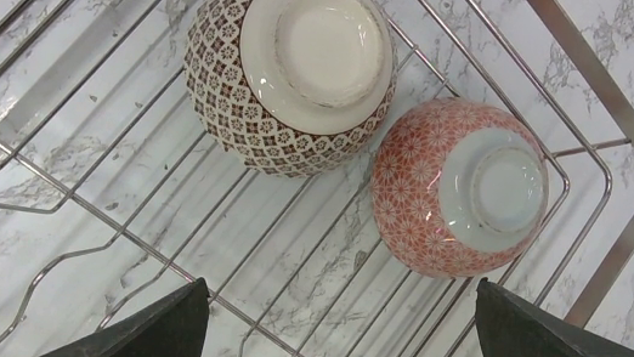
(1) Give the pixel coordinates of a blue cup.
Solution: Blue cup not found
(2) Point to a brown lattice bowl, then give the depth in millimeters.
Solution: column 288, row 63, 205 mm
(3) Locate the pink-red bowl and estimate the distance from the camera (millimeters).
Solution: column 460, row 186, 256 mm
